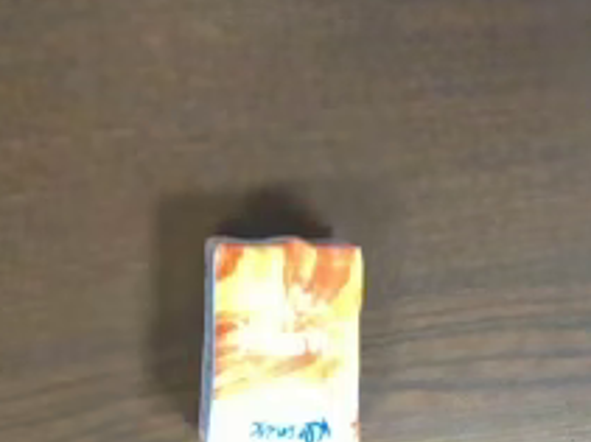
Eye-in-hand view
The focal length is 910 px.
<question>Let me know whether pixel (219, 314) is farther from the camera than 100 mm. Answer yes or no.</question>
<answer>yes</answer>
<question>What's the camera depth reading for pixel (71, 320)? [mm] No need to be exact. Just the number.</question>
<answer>325</answer>
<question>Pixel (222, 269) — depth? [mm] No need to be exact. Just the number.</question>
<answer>304</answer>
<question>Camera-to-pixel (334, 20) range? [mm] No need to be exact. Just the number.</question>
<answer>341</answer>
